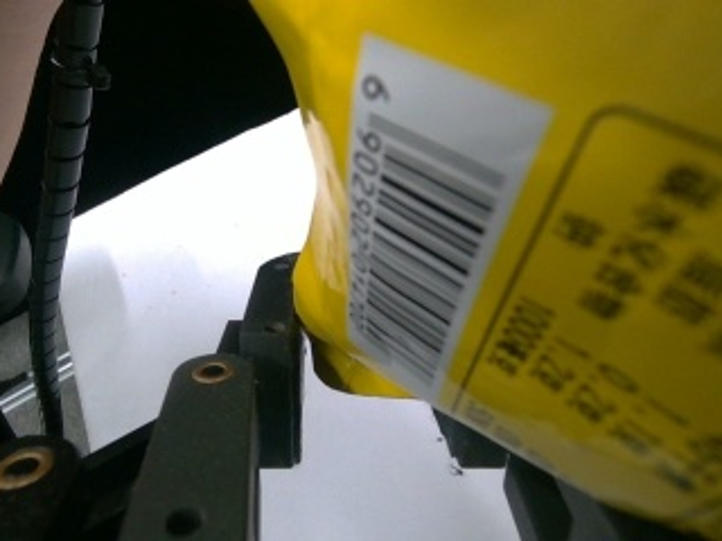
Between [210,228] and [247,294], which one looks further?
[210,228]

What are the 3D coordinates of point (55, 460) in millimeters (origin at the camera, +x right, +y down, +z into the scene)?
(-40, 25, 61)

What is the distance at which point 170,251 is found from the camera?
308 millimetres

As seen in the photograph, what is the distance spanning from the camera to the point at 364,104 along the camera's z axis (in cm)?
5.0

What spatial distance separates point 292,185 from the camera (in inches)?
13.05

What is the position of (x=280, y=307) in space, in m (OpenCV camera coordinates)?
(-0.016, 0.007, 0.094)

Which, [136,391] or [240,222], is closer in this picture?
[136,391]

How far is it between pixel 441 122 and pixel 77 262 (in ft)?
1.11

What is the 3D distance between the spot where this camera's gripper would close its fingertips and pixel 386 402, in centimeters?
11.3

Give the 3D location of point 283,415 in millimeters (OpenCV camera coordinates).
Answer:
(-14, 26, 86)

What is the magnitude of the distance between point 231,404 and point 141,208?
319 millimetres

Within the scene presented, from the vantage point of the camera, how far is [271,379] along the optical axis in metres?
0.09

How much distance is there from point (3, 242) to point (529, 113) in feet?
0.92

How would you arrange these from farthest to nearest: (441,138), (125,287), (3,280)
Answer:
(125,287) → (3,280) → (441,138)

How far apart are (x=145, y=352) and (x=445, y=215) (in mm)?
245

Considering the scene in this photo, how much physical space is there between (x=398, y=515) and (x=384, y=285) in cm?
14.7

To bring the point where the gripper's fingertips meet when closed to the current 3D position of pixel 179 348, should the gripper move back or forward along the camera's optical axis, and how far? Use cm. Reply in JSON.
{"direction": "forward", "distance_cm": 14.1}

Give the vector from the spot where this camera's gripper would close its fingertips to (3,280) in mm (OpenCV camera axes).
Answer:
(-173, -4, 110)

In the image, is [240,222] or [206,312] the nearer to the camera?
[206,312]

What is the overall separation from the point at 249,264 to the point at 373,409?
120 mm

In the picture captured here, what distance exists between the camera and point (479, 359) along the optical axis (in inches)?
2.47

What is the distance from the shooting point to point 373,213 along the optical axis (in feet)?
0.19

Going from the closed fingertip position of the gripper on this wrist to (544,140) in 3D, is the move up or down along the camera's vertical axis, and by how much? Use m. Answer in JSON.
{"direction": "up", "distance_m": 0.021}

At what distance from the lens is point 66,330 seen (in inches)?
10.93

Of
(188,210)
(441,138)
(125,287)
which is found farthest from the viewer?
(188,210)

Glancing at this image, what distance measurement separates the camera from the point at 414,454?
19.6 cm

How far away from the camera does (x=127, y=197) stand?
1.183 ft
